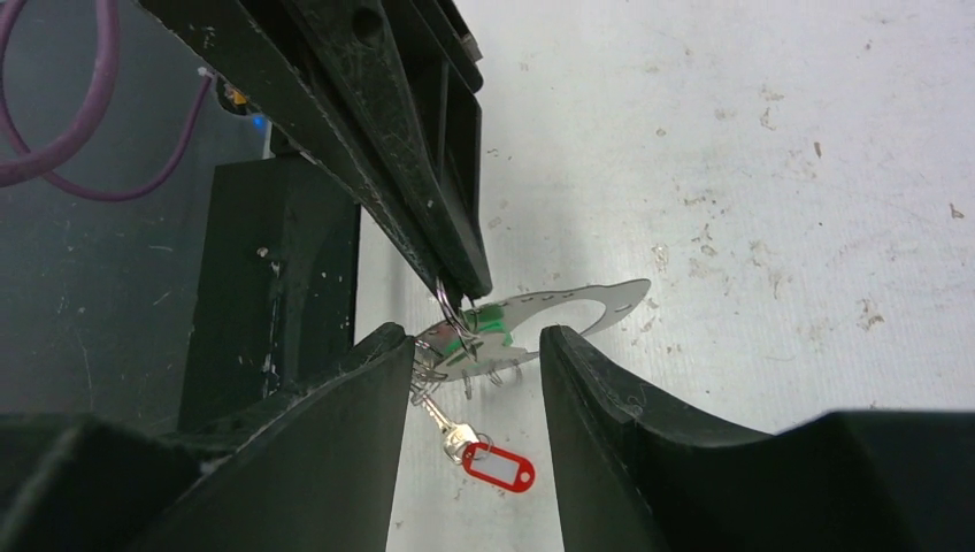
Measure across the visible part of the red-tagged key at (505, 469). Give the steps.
Actual size ≈ 4.9 cm
Endpoints: (463, 452), (532, 480)
Size in the image = √((532 - 463)² + (480 - 452)²) = 74 px
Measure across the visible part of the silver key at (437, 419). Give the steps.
Actual size ≈ 4.3 cm
Endpoints: (421, 403), (466, 447)
Size in the image = √((466 - 421)² + (447 - 403)²) = 63 px
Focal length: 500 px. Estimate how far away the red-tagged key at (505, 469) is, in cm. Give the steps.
Depth = focal length × actual size / size in the image = 500 × 4.9 / 74 = 33.1 cm
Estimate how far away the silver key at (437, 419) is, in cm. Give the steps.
Depth = focal length × actual size / size in the image = 500 × 4.3 / 63 = 34.1 cm
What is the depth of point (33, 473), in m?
0.03
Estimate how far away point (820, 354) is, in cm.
31.6
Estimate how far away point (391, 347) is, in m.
0.12
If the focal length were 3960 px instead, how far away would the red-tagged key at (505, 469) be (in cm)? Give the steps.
Depth = focal length × actual size / size in the image = 3960 × 4.9 / 74 = 262.2 cm
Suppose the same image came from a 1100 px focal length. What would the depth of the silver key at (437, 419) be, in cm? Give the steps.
Depth = focal length × actual size / size in the image = 1100 × 4.3 / 63 = 75.1 cm
